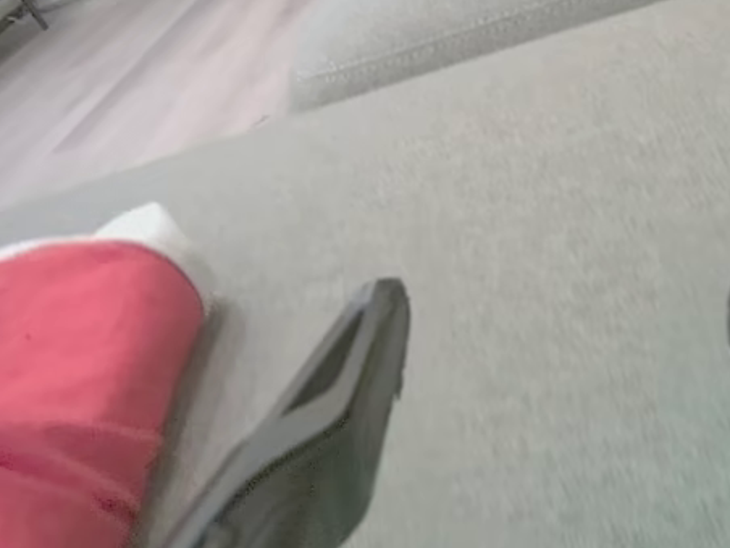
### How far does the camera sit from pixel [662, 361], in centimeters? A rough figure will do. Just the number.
18

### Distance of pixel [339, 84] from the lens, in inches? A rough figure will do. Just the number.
23

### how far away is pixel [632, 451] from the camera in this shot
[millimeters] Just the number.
170

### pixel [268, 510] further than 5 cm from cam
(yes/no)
Yes

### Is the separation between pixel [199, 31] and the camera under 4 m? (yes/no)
Yes

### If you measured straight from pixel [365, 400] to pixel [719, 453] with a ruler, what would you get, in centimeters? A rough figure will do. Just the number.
10

